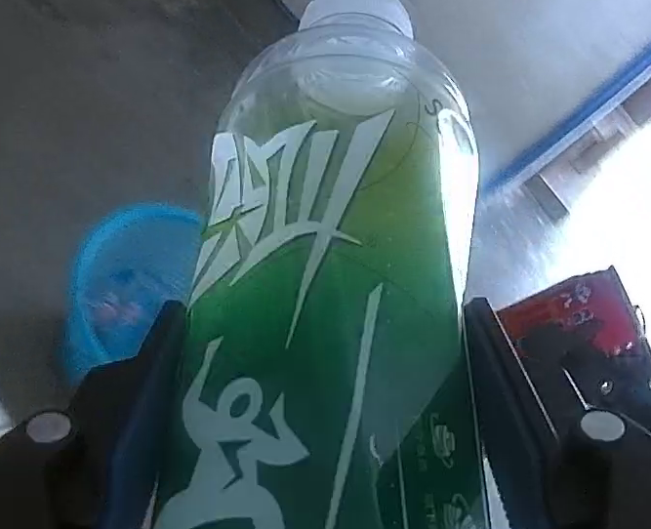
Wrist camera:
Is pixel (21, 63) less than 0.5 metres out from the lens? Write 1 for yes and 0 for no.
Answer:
0
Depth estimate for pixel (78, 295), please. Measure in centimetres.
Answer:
57.4 centimetres
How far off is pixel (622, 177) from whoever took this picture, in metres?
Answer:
2.268 metres
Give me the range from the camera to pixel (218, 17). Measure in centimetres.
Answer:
132.7 centimetres
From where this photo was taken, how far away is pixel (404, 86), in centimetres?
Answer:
13.1 centimetres
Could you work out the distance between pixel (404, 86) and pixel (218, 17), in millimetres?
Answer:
1344 millimetres
